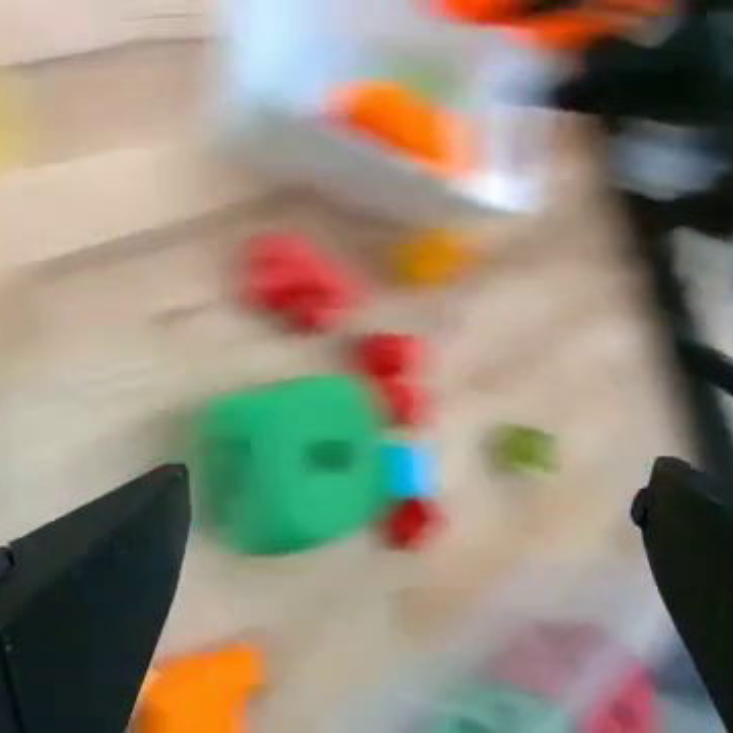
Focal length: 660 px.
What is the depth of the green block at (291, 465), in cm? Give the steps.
True span ≈ 7.8 cm
Edges: (275, 383), (308, 549)
Span in pixels = √((308 - 275)² + (549 - 383)²) = 169 px
Depth = focal length × true span / span in pixels = 660 × 7.8 / 169 = 30.5 cm
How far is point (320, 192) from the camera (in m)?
0.426
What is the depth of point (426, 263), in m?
0.450
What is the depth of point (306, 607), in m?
0.384
